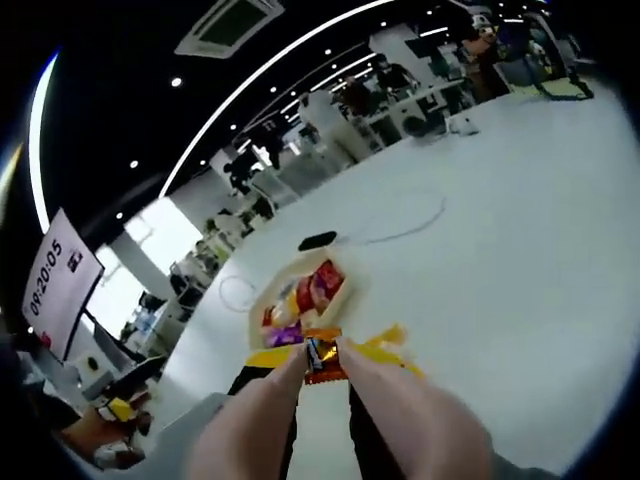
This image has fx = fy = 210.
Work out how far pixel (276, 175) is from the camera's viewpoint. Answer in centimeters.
171.1cm from the camera.

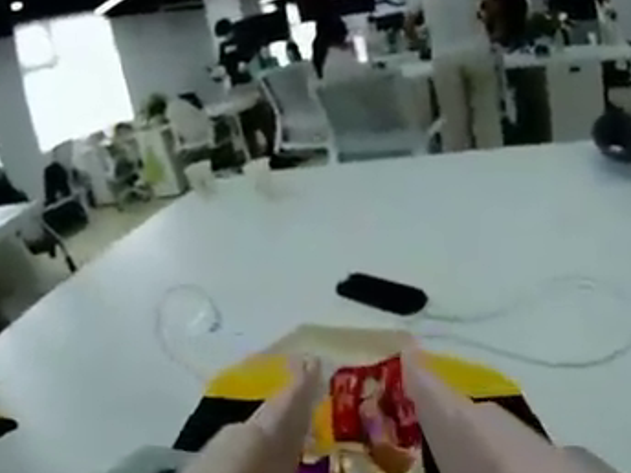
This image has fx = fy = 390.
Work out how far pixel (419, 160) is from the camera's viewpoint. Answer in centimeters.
85.0cm from the camera.

